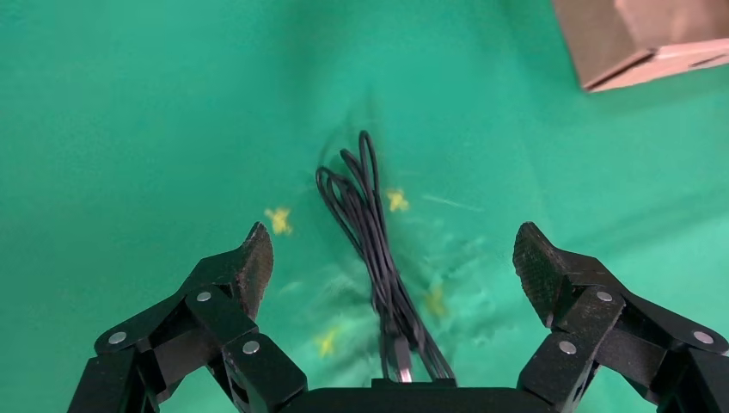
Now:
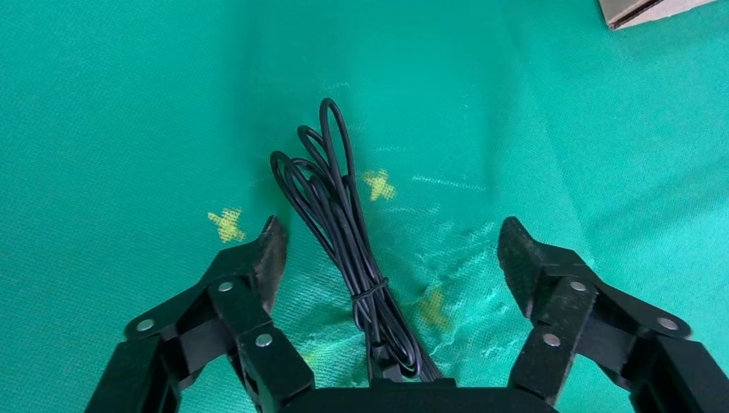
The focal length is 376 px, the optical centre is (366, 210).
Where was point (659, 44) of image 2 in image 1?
[626, 105]
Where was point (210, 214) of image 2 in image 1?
[266, 212]
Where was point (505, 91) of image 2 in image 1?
[499, 135]
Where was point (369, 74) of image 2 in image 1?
[393, 116]
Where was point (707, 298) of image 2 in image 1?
hidden
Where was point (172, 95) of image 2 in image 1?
[246, 122]
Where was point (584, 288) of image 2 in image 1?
on the gripper
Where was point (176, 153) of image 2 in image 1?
[246, 165]
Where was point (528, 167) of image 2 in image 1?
[515, 195]
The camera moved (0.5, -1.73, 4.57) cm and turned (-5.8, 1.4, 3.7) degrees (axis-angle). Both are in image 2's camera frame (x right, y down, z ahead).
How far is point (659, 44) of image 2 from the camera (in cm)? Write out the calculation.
In image 1: (626, 105)
Lens distortion: small
Corrected for the turn = (626, 105) rotated by (5.8, -1.4, -3.7) degrees = (613, 48)
Shift in x = 613 - 659 = -46 px
Pixels from centre = 613 - 366 = 247 px
Depth = (focal length · move right - pixels from centre · move ahead) / shift = (376 · 0.5 - 247 · 4.57) / (-46) = (188 - 1128.79) / (-46) = -940.79 / (-46) = 20.5 cm
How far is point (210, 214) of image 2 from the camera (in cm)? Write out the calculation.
In image 1: (266, 212)
Lens distortion: small
Corrected for the turn = (266, 212) rotated by (5.8, -1.4, -3.7) degrees = (255, 181)
Shift in x = 255 - 210 = 45 px
Pixels from centre = 255 - 366 = -111 px
Depth = (focal length · move right - pixels from centre · move ahead) / shift = (376 · 0.5 - (-111) · 4.57) / 45 = (188 - (-507.27)) / 45 = 695.27 / 45 = 15.5 cm
